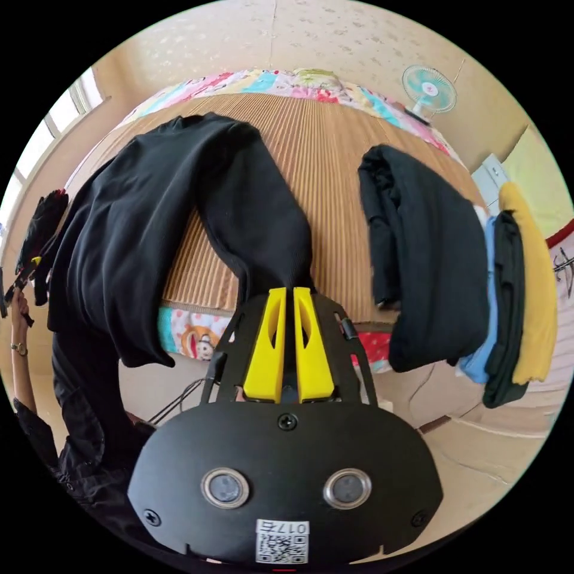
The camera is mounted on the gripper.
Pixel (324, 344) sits 8 cm from the camera.
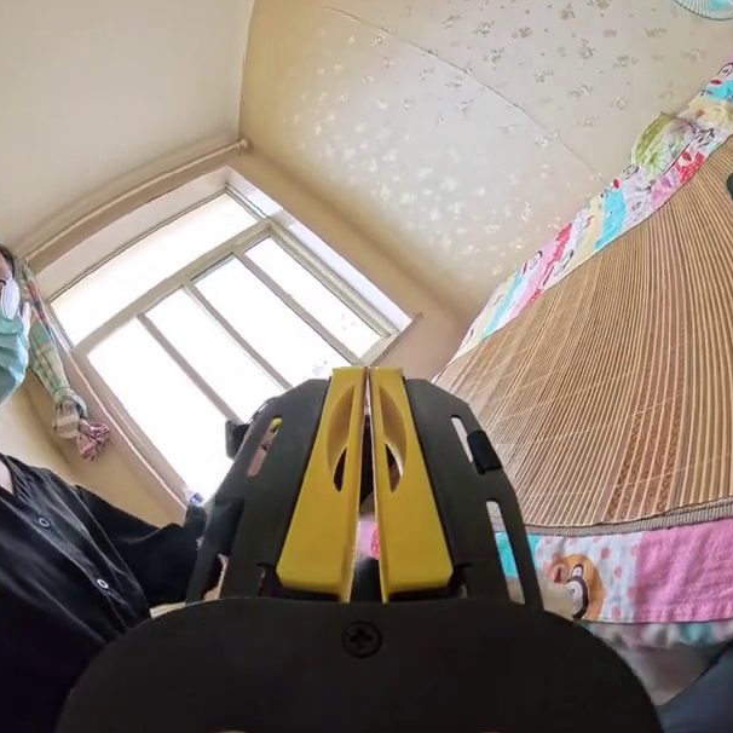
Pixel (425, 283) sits 226 cm from the camera.
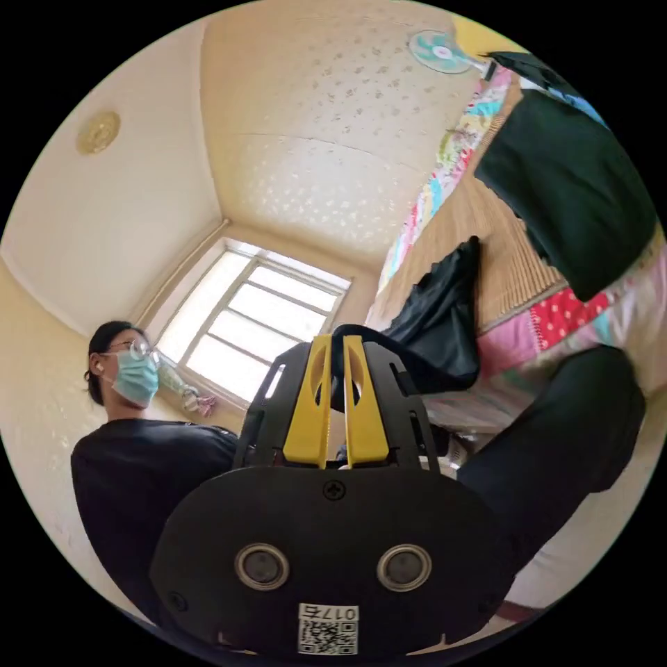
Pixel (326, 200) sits 165 cm from the camera.
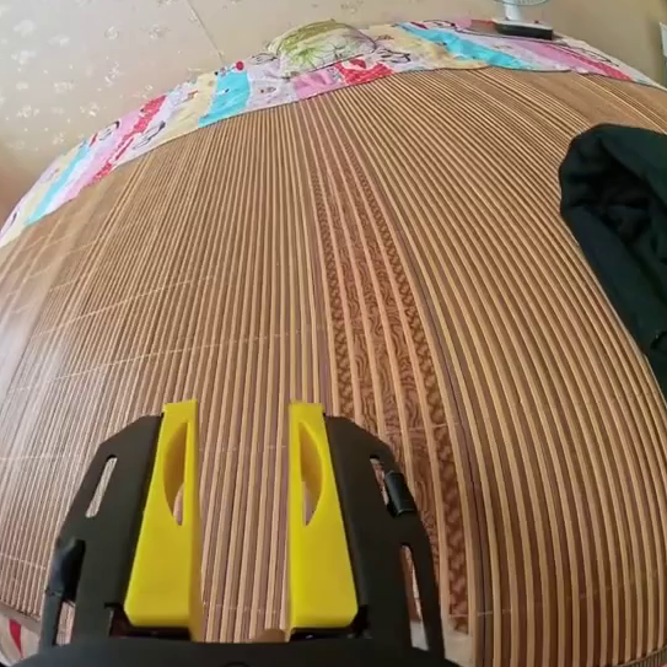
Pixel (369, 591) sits 6 cm from the camera.
